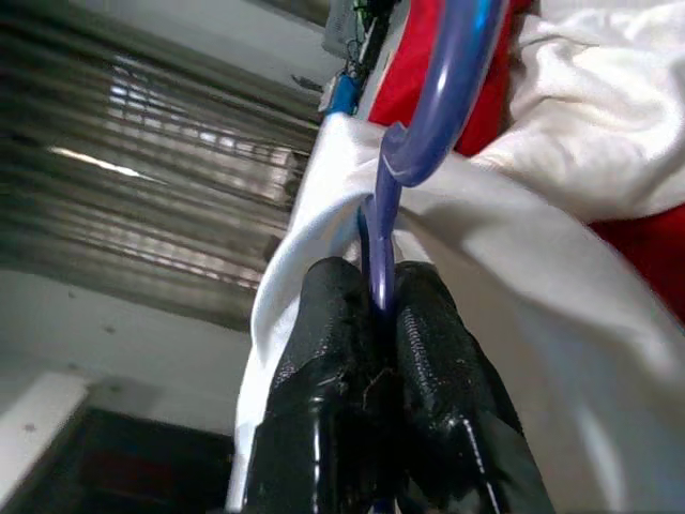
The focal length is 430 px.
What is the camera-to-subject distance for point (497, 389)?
0.203 feet

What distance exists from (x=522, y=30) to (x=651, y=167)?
0.277 feet

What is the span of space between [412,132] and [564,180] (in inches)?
4.89

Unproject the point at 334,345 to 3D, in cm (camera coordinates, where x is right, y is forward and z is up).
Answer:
(-0.1, 6.3, -1.3)

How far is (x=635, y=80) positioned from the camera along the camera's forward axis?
15.5cm

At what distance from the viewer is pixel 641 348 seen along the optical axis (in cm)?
12.9

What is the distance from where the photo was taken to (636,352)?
0.421ft

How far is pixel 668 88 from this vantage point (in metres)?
0.149

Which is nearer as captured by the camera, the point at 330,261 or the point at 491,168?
the point at 330,261

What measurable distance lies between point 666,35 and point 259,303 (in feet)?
0.553

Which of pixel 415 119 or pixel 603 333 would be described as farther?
pixel 603 333

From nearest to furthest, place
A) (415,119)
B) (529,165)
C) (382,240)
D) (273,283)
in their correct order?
(415,119), (382,240), (273,283), (529,165)

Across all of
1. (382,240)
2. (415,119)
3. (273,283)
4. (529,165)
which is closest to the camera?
(415,119)

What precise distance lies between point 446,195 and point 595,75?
0.086 meters

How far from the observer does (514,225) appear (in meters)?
0.139

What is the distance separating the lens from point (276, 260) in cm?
11.9

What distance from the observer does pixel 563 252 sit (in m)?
0.144

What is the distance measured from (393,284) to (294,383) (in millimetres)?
29

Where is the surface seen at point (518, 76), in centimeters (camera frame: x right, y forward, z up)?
(7.6, 18.7, 7.8)

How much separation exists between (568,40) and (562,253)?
95 mm

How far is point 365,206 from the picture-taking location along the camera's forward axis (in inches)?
4.03

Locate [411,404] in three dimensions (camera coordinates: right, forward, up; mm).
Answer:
(10, 61, -21)

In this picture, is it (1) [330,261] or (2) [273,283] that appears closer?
(1) [330,261]
